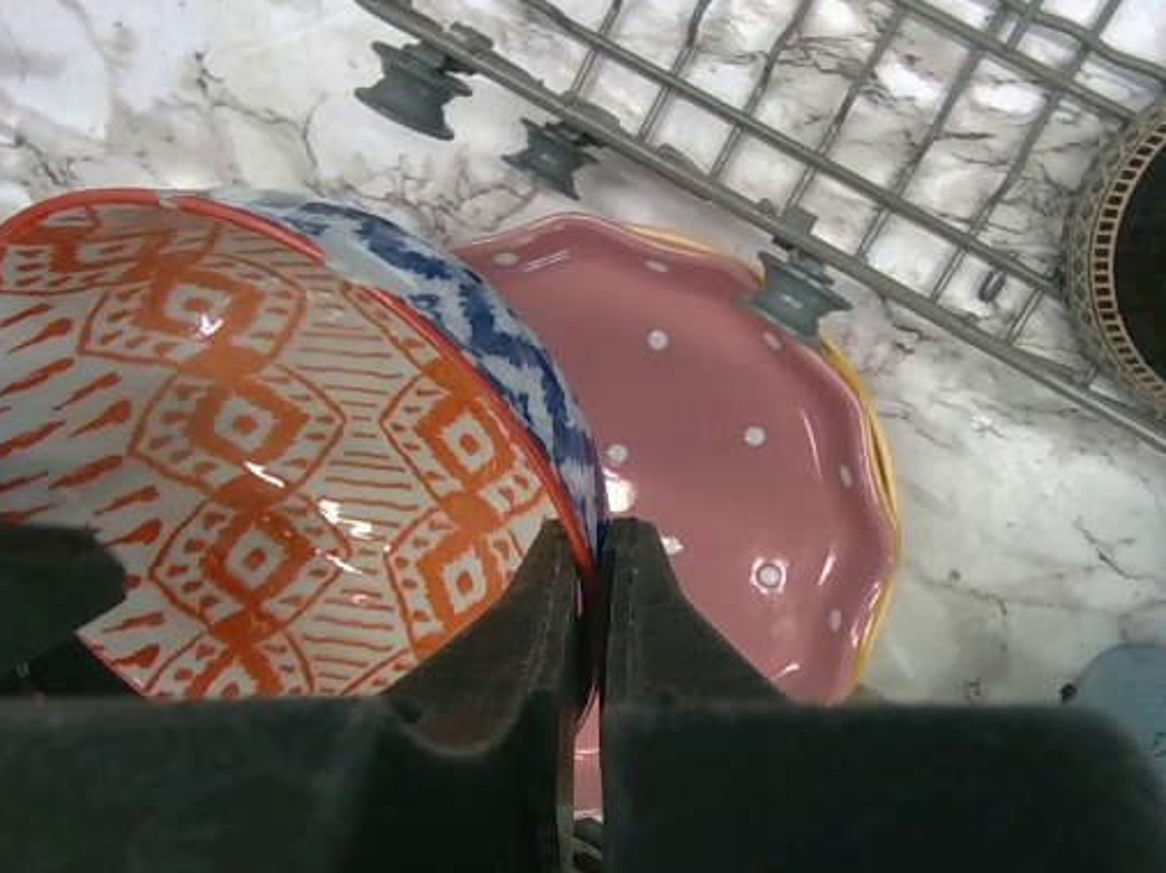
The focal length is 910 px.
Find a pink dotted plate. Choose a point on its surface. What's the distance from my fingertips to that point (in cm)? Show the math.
Where the fingertips would meet: pixel (609, 544), depth ≈ 14.9 cm
Pink dotted plate: pixel (738, 436), depth ≈ 28.7 cm
Forward = object depth - fingertip depth = 28.7 - 14.9 = 13.8 cm
Right of the fingertips ≈ 3.5 cm
Down from the fingertips ≈ -1.6 cm
Straight-line distance = √(forward² + right² + down²) = √(13.8² + 3.5² + (-1.6)²) = 14.3 cm
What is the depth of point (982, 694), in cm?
33.5
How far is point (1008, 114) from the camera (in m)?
0.299
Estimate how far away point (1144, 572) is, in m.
0.316
